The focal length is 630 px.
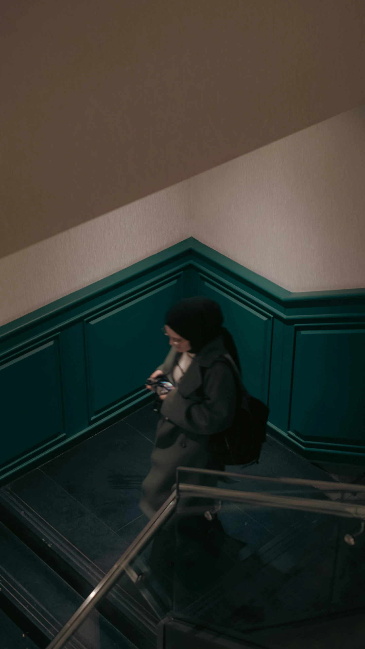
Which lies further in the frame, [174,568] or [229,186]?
[229,186]

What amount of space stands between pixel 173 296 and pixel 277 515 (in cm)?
199

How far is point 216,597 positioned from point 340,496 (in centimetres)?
92

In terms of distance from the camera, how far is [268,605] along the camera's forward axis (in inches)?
135

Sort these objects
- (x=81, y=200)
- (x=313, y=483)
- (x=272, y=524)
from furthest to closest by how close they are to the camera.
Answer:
(x=272, y=524), (x=313, y=483), (x=81, y=200)

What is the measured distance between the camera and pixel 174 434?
150 inches

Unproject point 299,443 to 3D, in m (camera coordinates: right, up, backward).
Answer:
(0.95, -0.96, -5.10)

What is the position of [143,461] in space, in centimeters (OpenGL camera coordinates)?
(-32, -110, -508)

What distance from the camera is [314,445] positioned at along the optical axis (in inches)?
198

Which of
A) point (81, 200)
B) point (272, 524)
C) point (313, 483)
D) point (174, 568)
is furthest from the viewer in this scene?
point (272, 524)

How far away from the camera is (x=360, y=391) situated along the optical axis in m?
4.68

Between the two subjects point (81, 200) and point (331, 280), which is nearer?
point (81, 200)

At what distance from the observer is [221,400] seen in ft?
11.8

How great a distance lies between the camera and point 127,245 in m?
4.98

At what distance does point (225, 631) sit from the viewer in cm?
341

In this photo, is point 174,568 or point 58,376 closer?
point 174,568

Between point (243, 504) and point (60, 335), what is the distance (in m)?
1.79

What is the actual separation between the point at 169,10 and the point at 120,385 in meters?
4.17

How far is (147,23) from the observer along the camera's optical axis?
1.32 m

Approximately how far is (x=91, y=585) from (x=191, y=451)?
1.20m

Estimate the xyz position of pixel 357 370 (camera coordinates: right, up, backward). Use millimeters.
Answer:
(1280, -335, -4637)

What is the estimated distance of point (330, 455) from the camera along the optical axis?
501 cm

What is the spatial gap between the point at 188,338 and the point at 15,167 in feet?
7.80
